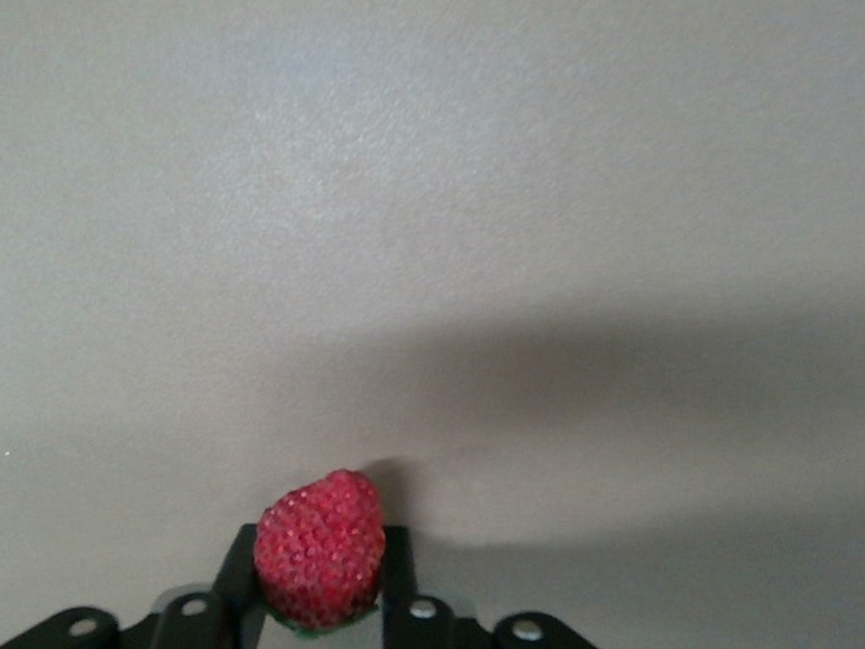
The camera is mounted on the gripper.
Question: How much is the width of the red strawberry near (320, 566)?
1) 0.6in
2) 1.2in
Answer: 2)

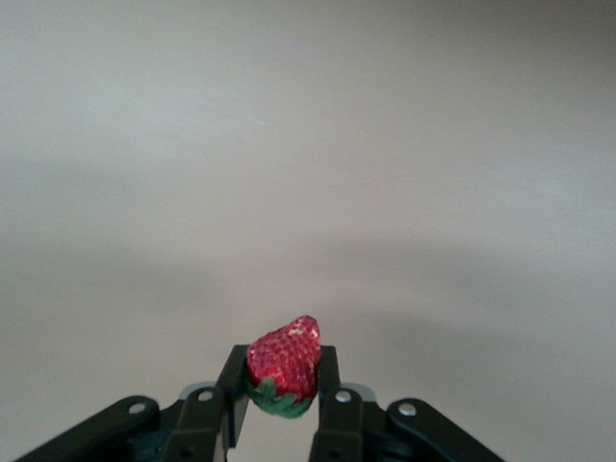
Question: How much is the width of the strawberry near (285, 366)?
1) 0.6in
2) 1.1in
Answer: 2)

